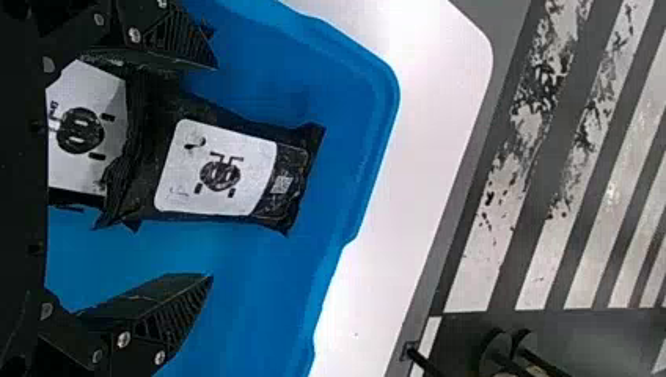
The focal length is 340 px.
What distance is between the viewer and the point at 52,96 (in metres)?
0.16

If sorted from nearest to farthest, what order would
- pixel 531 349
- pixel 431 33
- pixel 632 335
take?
1. pixel 431 33
2. pixel 531 349
3. pixel 632 335

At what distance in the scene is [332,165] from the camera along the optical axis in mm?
245

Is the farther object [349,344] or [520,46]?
[520,46]

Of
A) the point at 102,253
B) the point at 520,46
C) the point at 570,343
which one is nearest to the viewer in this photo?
the point at 102,253

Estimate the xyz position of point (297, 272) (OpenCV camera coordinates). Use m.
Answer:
(-0.026, 0.062, 0.248)

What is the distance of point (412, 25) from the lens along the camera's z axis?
0.31 meters

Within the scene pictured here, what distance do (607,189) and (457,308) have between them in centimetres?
164.6

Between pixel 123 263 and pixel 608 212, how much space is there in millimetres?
3307

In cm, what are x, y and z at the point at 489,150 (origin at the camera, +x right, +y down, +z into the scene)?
(75.9, -18.1, 164.9)

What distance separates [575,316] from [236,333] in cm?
333.5

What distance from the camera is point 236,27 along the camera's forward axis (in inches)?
7.57

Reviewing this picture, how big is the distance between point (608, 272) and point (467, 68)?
11.512 feet

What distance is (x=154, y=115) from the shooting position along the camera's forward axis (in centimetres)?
17.4

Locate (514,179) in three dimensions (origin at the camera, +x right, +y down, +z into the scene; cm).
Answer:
(97.3, -4.0, 181.9)

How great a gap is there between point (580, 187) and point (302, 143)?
2.63 m

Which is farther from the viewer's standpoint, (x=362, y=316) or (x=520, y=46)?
(x=520, y=46)

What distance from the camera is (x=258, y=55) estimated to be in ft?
0.72

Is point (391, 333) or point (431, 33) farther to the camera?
point (391, 333)

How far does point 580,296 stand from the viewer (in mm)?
2697

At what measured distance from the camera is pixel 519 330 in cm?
226.4

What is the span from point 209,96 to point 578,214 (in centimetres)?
276.9

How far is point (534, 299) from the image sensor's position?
7.473ft
